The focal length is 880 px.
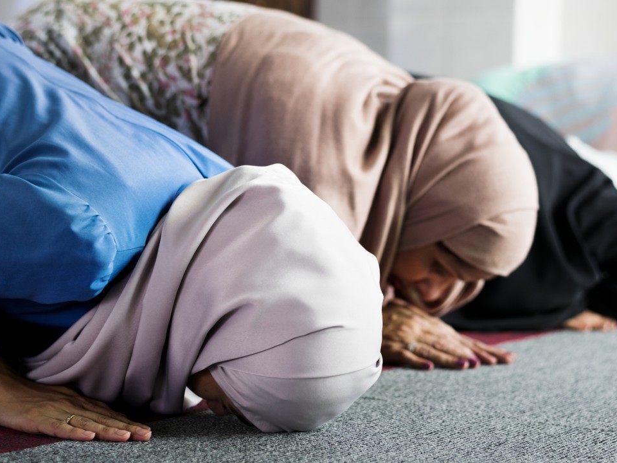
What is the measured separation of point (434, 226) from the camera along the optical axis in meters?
1.55

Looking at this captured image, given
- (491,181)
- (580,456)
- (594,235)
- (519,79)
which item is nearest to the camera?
(580,456)

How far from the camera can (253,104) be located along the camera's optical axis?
5.16 ft

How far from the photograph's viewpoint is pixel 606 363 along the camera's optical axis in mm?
1566

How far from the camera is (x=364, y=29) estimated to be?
4117 millimetres

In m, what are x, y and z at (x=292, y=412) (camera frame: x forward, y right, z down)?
(1.02, -0.02, 0.21)

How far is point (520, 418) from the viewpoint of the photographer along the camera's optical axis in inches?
45.7

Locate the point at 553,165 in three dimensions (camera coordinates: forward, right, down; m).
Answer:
(1.92, 0.54, -0.15)

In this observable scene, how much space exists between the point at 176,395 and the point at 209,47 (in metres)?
0.81

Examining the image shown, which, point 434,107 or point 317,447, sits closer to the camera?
point 317,447

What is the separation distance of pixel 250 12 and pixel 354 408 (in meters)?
0.95

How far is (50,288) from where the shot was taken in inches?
39.8

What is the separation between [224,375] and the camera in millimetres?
1036

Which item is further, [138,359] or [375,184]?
[375,184]

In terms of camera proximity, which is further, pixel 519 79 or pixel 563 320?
pixel 519 79

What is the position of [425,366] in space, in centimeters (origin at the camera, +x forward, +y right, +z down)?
(145, 19, 22)

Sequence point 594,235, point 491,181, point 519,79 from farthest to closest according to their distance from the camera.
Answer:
point 519,79
point 594,235
point 491,181

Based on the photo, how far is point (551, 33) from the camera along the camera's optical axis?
417 cm

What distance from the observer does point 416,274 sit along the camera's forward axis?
65.0 inches

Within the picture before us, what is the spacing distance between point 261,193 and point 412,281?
0.73m

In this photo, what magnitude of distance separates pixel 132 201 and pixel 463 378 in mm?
636

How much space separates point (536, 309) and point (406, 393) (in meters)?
0.72

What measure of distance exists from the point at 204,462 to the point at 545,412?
0.51 m
